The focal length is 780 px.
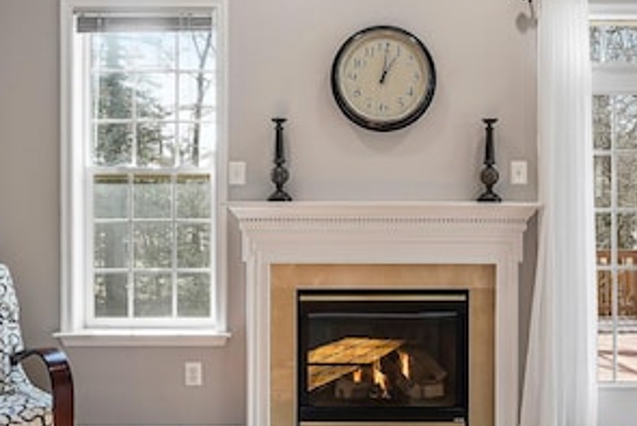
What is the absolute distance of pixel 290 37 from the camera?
4036 mm

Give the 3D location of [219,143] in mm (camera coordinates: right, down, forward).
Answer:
(-503, -356, 4077)

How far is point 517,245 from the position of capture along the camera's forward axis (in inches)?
154

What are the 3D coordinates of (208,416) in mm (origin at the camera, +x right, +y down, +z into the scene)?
(-561, 1054, 4109)

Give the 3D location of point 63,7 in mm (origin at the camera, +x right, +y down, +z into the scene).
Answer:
(-1301, -1057, 4140)

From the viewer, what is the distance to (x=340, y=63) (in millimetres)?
3969

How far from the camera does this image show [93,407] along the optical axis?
4.16 metres

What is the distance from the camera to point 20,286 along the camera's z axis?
13.7 ft

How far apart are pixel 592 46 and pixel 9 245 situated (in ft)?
10.5

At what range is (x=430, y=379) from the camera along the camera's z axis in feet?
13.2

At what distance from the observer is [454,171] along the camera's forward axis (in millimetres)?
3973

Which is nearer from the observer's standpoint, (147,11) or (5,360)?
(5,360)

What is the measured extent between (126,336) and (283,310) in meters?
0.82

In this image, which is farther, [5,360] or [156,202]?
[156,202]

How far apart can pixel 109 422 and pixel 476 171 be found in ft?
7.56

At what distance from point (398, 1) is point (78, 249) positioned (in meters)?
2.10

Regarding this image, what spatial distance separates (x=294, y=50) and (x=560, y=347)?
6.61 feet

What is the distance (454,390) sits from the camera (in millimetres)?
4011

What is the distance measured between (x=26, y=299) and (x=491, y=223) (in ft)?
7.94

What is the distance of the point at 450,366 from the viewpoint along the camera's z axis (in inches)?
158
